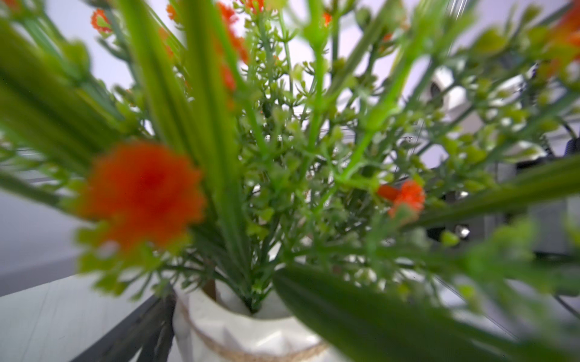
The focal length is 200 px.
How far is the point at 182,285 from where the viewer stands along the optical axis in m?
0.09

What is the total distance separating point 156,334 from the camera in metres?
0.08

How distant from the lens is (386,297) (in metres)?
0.07

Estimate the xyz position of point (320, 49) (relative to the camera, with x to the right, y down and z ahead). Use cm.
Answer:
(1.2, -4.0, 6.7)

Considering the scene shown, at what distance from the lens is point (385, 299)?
0.07 m

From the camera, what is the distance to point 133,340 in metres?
0.07

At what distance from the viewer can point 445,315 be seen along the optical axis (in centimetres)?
5.8

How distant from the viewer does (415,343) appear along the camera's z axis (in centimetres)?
5.5

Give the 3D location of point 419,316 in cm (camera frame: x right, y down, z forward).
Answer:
(3.8, 3.7, 5.8)

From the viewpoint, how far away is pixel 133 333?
68 millimetres

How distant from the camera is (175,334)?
0.333 ft

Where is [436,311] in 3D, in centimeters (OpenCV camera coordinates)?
(4.4, 3.6, 5.9)
